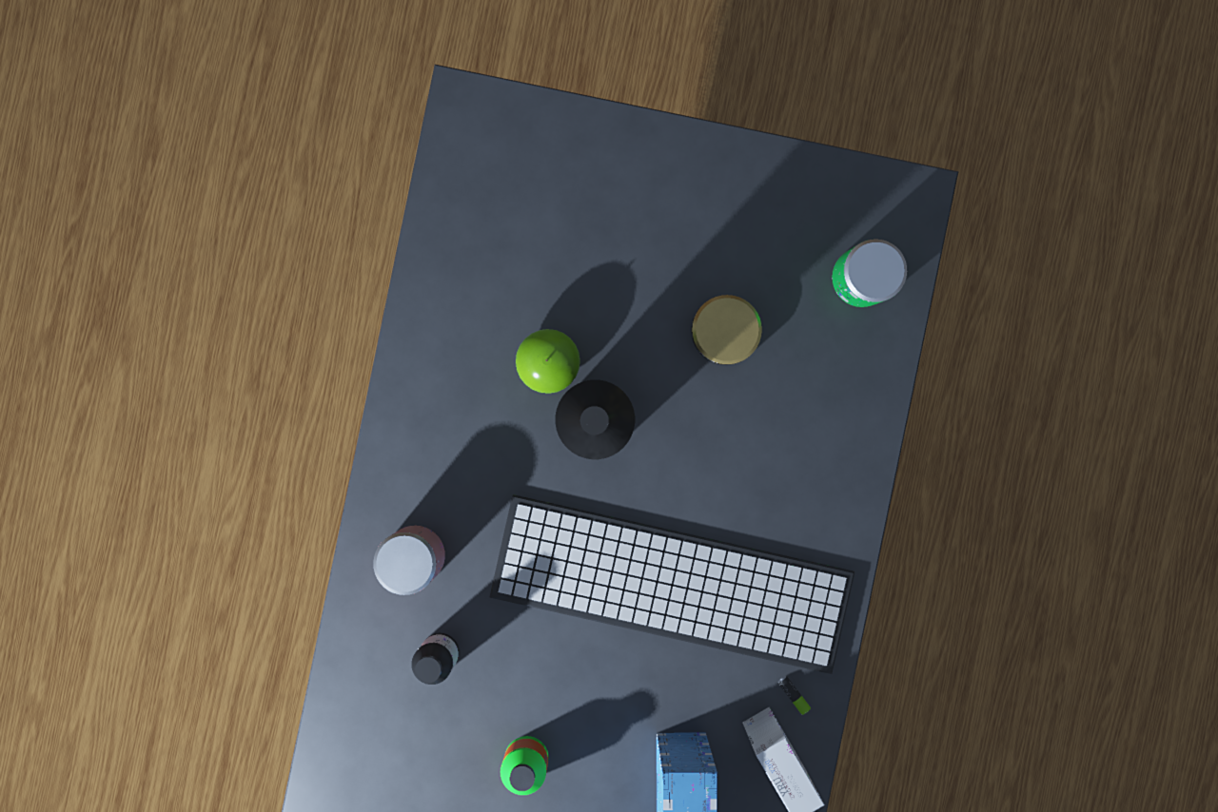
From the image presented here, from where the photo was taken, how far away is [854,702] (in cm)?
285.0

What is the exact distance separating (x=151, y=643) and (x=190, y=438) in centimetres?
36.9

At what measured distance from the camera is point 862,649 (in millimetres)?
2849

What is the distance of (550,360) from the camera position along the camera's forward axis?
192.6cm

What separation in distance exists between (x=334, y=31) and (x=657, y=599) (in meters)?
1.36

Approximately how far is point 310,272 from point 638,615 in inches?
45.08

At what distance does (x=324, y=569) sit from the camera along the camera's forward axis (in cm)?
284.9

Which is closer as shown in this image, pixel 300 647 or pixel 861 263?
pixel 861 263

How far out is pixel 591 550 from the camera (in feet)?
6.51

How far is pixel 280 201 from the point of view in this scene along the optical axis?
2846 mm

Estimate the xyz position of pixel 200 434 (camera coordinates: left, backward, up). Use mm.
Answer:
(724, -2848, -50)

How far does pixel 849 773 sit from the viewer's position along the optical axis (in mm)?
2850

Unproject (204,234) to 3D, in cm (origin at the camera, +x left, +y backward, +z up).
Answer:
(71.7, -284.7, 30.4)

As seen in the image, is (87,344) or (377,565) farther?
(87,344)

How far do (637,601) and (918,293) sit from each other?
51.8 cm

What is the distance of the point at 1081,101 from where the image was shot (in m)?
2.85
